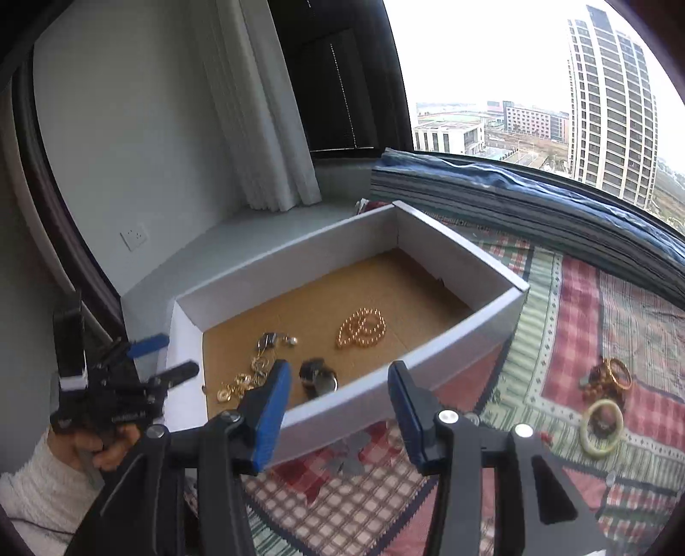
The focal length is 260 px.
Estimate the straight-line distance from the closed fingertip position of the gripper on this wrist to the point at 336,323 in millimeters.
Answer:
299

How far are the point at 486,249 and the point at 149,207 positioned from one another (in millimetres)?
1062

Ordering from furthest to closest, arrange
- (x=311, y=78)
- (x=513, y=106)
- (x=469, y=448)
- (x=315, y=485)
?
1. (x=311, y=78)
2. (x=513, y=106)
3. (x=315, y=485)
4. (x=469, y=448)

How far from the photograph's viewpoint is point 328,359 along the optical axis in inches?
14.98

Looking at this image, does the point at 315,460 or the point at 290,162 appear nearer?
the point at 315,460

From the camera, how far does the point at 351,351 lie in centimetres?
38.1

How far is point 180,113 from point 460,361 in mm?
1114

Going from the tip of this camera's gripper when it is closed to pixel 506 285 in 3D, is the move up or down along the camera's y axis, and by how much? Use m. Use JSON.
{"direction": "up", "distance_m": 0.050}

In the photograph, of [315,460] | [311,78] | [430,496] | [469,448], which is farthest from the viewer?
[311,78]

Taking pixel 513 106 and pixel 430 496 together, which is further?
pixel 513 106

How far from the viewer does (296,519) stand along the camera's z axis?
0.685ft

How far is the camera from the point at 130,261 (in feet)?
2.48

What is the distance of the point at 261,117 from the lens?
648 mm

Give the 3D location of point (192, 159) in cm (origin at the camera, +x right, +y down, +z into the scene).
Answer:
(-55.4, -52.0, 79.0)

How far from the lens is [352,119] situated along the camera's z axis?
2.446 ft

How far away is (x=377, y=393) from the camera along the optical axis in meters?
0.24

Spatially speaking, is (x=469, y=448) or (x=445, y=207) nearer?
(x=469, y=448)

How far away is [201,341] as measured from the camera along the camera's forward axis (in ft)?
1.51

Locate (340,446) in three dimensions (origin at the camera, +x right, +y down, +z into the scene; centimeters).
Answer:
(0.2, 18.2, 28.1)

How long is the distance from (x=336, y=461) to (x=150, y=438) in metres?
0.26

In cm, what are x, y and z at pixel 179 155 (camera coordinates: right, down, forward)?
(-59.3, -52.3, 74.4)

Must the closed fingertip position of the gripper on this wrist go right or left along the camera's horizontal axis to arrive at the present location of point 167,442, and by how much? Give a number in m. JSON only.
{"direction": "left", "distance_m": 0.057}

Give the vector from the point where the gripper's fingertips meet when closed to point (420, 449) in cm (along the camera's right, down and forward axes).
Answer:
(2.5, 1.2, -6.0)

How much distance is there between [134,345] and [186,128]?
2.943 feet

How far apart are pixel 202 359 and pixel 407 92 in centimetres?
86.9

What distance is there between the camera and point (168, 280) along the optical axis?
28.68 inches

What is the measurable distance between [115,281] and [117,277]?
18 millimetres
